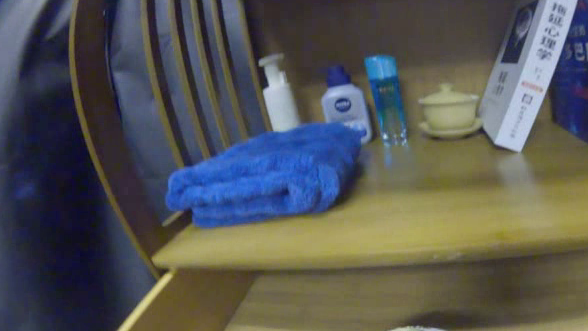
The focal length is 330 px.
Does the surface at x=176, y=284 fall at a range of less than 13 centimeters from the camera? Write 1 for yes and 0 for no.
0
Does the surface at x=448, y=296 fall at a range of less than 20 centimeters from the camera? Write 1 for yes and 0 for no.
0
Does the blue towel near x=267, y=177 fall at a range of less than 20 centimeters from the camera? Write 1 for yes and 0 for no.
0
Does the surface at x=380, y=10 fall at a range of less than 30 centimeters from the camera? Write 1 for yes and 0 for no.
0
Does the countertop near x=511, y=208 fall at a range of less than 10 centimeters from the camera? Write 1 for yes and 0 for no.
0
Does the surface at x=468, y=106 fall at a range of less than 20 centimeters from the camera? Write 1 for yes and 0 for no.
0
